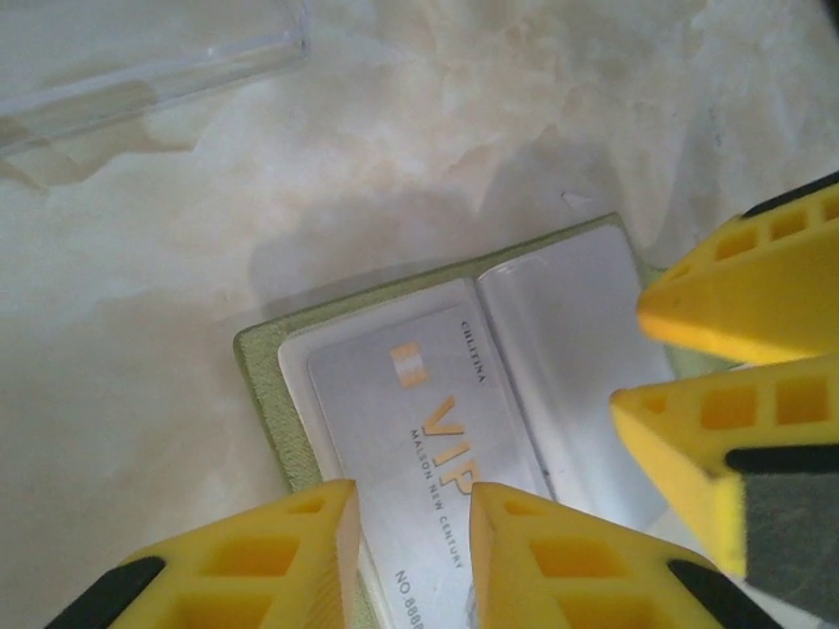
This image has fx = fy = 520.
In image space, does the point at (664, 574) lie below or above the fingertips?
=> Below.
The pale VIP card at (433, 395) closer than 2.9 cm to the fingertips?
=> No.
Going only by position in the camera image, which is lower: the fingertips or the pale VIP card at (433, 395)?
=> The fingertips.
